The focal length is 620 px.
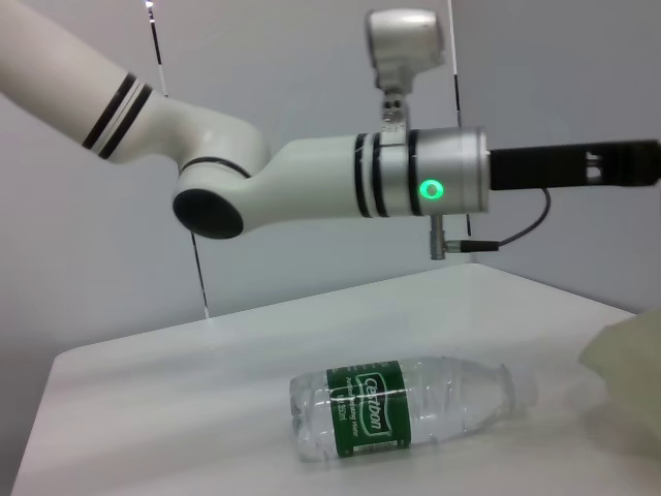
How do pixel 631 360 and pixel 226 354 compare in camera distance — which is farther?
pixel 226 354

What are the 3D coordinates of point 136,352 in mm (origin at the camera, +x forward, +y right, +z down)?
(745, -238, 122)

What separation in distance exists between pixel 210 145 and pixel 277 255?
456 millimetres

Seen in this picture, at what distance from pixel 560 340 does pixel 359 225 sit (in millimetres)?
365

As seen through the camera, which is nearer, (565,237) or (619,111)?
(619,111)

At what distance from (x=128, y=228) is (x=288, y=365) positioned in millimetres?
326

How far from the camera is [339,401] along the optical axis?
0.44 meters

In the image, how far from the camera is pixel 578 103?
68.0 centimetres

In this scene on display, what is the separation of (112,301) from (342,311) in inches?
12.14

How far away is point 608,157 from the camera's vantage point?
0.38 meters

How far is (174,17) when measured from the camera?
794mm

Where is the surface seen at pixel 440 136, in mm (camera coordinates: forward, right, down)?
(394, 65, -71)

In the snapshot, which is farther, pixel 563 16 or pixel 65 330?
pixel 65 330

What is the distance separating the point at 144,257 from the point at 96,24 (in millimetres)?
296

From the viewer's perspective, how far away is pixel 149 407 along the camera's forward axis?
58.7 cm

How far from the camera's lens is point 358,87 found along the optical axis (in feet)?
2.85

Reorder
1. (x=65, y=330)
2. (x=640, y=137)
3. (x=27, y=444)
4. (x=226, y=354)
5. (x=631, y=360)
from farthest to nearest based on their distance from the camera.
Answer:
(x=65, y=330)
(x=226, y=354)
(x=640, y=137)
(x=27, y=444)
(x=631, y=360)

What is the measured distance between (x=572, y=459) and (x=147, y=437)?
0.33 metres

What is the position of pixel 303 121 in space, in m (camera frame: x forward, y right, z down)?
(0.860, -0.047, -0.176)

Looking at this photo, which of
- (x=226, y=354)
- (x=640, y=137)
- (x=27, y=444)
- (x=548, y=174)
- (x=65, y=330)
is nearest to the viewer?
(x=548, y=174)

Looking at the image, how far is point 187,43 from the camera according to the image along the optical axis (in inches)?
31.68

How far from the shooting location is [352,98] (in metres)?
0.87

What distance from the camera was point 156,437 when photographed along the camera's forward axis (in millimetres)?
525
